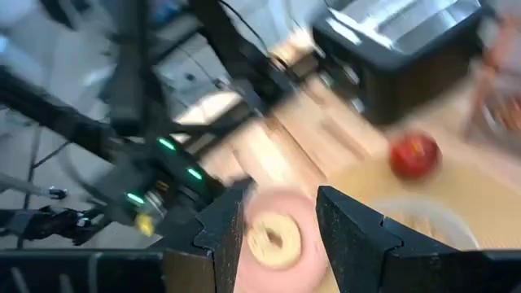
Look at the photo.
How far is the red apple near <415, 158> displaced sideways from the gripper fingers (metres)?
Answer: Best guess: 0.23 metres right.
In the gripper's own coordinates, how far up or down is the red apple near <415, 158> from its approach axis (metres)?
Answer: Go 0.10 metres down.
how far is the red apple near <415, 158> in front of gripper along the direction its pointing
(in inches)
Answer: 11 inches forward.
